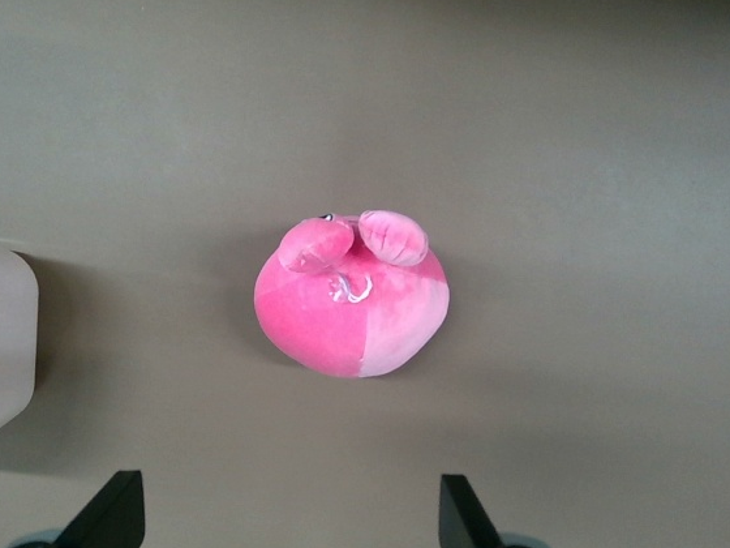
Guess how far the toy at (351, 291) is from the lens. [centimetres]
40.9
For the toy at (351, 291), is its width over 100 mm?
Yes.
